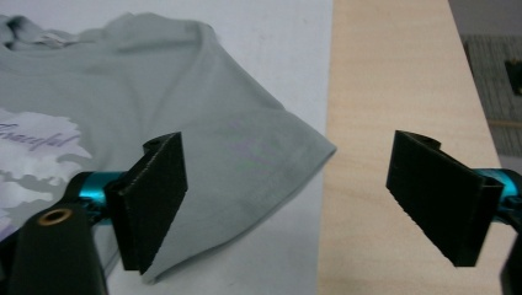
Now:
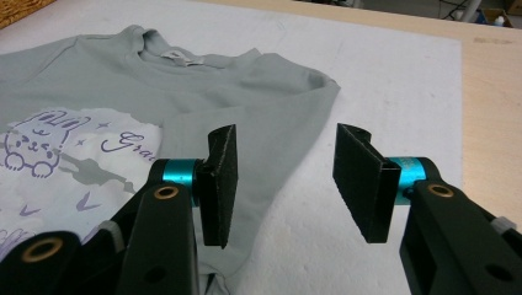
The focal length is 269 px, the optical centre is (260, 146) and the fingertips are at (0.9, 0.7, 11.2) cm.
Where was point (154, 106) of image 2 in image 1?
[30, 94]
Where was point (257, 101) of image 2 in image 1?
[136, 63]
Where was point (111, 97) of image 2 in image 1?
out of view
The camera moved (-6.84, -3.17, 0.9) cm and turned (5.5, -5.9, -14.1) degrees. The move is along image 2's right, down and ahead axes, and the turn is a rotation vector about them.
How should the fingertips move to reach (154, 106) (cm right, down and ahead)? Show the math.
In image 1: (30, 94)
Lens distortion: small
With the camera's turn undone = (30, 94) rotated by (-5.5, 5.9, 14.1) degrees = (92, 77)
Disparity in x = 92 - 154 = -62 px
Pixels from centre = 92 - 260 = -168 px
Depth = (focal length · move right - pixels from centre · move ahead) / disparity = (269 · (-6.84) - (-168) · 0.9) / (-62) = (-1839.96 - (-151.2)) / (-62) = -1688.76 / (-62) = 27.2 cm
Right of the camera ≈ -10.9 cm
Down from the camera ≈ -4.2 cm
Offset = (right, down, depth) - fingertips = (-10.9, -4.2, 27.2) - (0.9, 0.7, 11.2) = (-11.8, -4.9, 16.0) cm
If I closed now, would that point be between the fingertips? no
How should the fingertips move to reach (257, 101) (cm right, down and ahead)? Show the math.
In image 1: (136, 63)
Lens distortion: small
With the camera's turn undone = (136, 63) rotated by (-5.5, 5.9, 14.1) degrees = (190, 70)
Disparity in x = 190 - 257 = -67 px
Pixels from centre = 190 - 260 = -70 px
Depth = (focal length · move right - pixels from centre · move ahead) / disparity = (269 · (-6.84) - (-70) · 0.9) / (-67) = (-1839.96 - (-63)) / (-67) = -1776.96 / (-67) = 26.5 cm
Right of the camera = (x - centre x) · depth / focal length = (257 - 260) · 26.5 / 269 = -0.3 cm
Down from the camera = (y - centre y) · depth / focal length = (101 - 146) · 26.5 / 269 = -4.4 cm
Offset = (right, down, depth) - fingertips = (-0.3, -4.4, 26.5) - (0.9, 0.7, 11.2) = (-1.2, -5.1, 15.3) cm
If I closed now, would that point be between the fingertips? no
